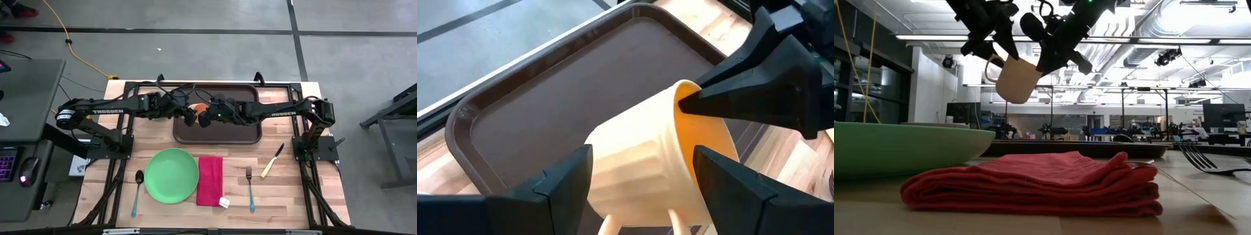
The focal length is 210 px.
The gripper tips — how far from the cream mug near (644,162)? Measure in millimeters. Roughly is fine.
4 millimeters.
